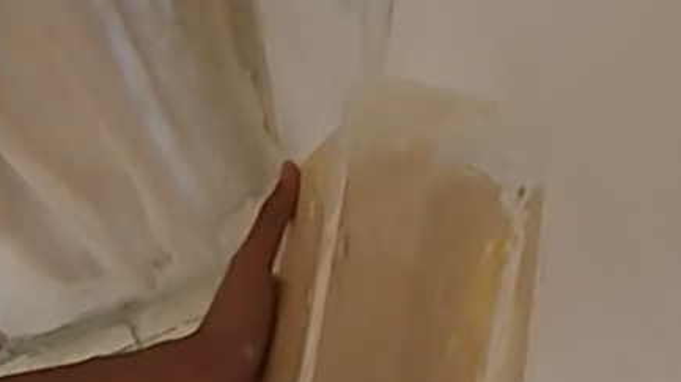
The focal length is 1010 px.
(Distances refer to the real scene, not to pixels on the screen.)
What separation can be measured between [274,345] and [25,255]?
966 mm

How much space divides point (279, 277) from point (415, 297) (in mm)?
78

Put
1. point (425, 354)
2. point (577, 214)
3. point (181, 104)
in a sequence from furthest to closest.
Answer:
point (181, 104), point (577, 214), point (425, 354)

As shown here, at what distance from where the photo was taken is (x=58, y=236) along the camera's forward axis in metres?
1.385

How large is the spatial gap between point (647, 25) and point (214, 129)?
0.785 metres

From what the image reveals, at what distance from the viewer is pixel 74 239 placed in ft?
4.583

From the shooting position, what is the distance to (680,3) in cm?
56.2

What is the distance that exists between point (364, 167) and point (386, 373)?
12.2cm

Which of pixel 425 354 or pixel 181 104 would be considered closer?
pixel 425 354

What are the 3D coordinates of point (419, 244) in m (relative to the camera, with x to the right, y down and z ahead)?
(0.045, 0.031, 0.583)

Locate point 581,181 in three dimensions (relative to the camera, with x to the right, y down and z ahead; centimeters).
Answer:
(14.7, -0.6, 61.5)

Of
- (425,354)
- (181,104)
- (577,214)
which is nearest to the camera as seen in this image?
(425,354)

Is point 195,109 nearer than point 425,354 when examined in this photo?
No

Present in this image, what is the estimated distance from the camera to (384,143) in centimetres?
54.2

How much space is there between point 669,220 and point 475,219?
12.4 centimetres

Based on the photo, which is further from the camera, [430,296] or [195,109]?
[195,109]

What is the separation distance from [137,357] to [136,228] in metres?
0.868

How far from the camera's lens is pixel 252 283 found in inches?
21.65

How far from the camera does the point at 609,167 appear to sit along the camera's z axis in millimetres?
607

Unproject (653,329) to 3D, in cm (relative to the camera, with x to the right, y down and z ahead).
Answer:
(19.3, 8.5, 61.9)

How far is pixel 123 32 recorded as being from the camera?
1021 millimetres

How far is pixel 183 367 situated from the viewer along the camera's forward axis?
21.15 inches

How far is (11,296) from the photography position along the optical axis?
5.072 feet
